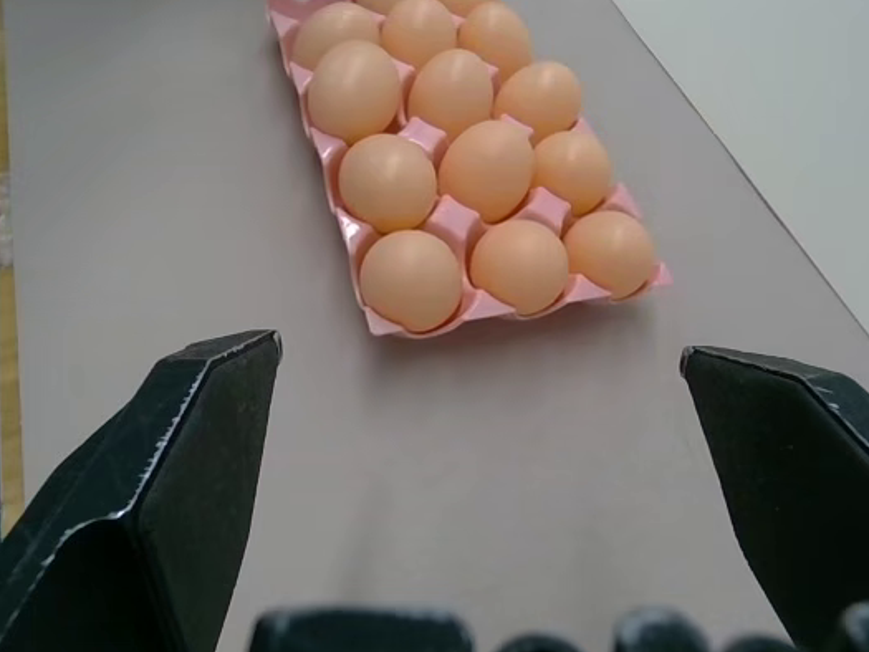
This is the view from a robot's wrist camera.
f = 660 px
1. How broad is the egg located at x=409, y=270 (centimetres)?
roughly 3.9 centimetres
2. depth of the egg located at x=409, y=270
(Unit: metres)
The egg located at x=409, y=270 sits about 0.235 metres away.
